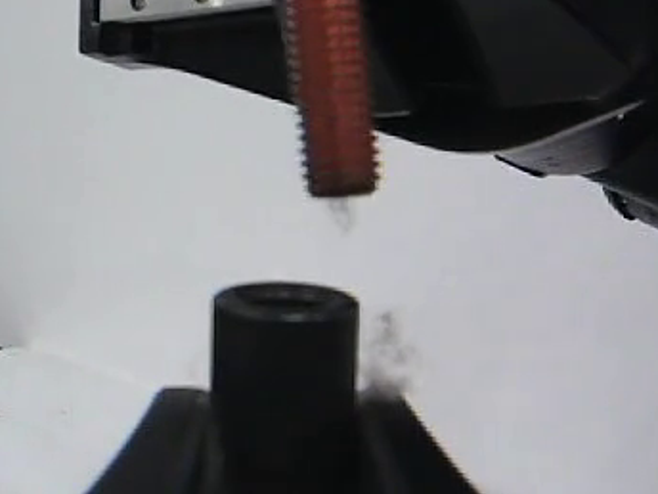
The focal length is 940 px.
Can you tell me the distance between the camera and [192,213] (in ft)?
2.403

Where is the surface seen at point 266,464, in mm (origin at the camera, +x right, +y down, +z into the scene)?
(-7, 24, 104)

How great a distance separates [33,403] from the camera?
0.764 metres

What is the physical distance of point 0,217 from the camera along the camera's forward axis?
0.786 metres

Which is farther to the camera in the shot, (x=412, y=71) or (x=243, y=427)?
(x=412, y=71)

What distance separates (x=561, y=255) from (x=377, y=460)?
1.910 ft

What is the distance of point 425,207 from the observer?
0.673 meters

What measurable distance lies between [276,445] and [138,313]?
69.3cm

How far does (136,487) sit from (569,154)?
16.3 centimetres

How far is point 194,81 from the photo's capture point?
0.693 meters

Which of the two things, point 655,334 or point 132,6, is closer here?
point 132,6

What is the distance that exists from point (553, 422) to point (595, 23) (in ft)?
1.990

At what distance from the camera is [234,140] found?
70.0 centimetres

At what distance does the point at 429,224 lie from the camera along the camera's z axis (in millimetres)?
677

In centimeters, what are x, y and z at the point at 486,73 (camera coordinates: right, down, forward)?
(2.2, -2.5, 13.5)

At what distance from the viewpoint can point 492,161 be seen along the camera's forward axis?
0.652 meters

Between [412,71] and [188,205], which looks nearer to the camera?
[412,71]
